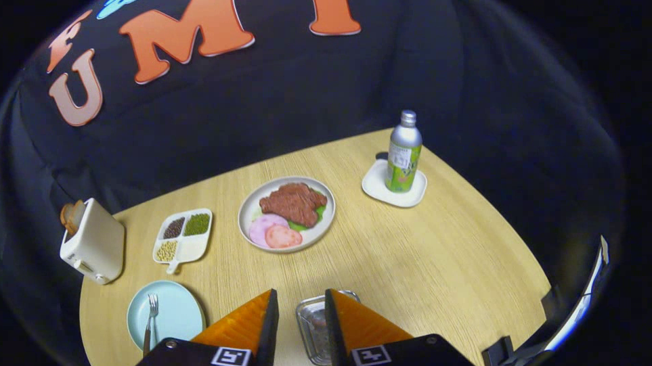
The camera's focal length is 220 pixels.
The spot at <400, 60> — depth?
about 56 cm

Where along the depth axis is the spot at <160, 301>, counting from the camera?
about 28 cm

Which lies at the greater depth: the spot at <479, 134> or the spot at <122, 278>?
the spot at <479, 134>

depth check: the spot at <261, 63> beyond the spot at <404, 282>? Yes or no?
yes

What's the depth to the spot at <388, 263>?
about 34 cm

